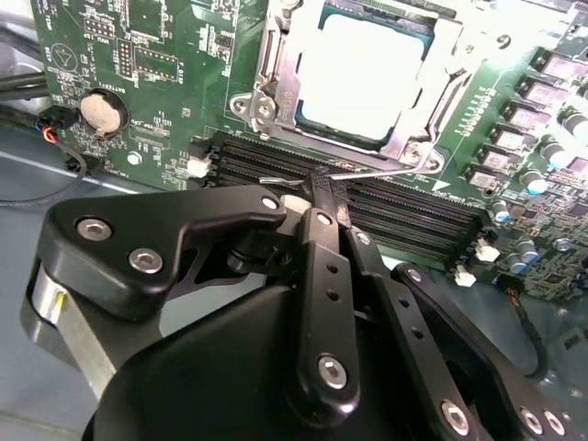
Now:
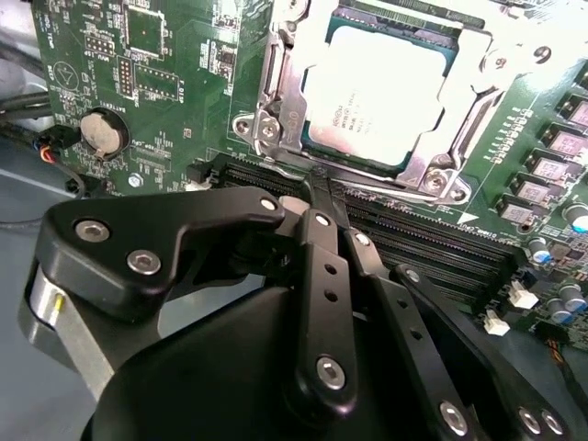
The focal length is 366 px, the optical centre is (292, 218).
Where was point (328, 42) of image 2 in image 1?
[320, 29]
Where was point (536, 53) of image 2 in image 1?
[498, 40]
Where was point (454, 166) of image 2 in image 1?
[430, 139]
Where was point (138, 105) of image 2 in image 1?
[137, 85]
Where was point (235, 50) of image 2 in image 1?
[233, 35]
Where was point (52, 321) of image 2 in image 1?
on the gripper
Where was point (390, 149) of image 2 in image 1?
[374, 124]
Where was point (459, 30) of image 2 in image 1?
[435, 19]
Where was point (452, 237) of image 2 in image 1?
[427, 202]
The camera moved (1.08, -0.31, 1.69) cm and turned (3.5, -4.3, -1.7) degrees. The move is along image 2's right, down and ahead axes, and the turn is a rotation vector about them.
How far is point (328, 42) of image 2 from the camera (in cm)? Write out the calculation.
Match in image 1: (320, 29)
Lens distortion: small
With the camera's turn undone = (320, 29) rotated by (-3.5, 4.3, 1.7) degrees = (352, 56)
Shift in x = 352 - 328 = 24 px
Pixels from centre = 352 - 292 = 60 px
Depth = (focal length × move right - pixels from centre × move ahead) / shift = (366 × 1.08 - 60 × 1.69) / 24 = (395.28 - 101.4) / 24 = 293.88 / 24 = 12.2 cm
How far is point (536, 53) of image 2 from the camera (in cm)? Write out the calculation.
Match in image 1: (498, 40)
Lens distortion: small
With the camera's turn undone = (498, 40) rotated by (-3.5, 4.3, 1.7) degrees = (535, 66)
Shift in y = 66 - 53 = 13 px
Pixels from centre = 66 - 218 = -152 px
Depth = (focal length × move down - pixels from centre × move ahead) / shift = (366 × (-0.31) - (-152) × 1.69) / 13 = (-113.46 - (-256.88)) / 13 = 143.42 / 13 = 11.0 cm
